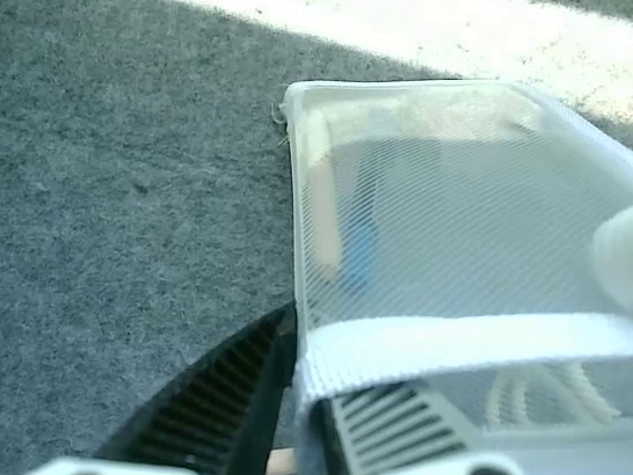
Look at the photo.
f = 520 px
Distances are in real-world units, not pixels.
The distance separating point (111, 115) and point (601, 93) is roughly 26.2 cm.
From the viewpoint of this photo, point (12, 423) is 26.2 cm away.
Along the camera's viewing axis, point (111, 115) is 28.0 cm out.
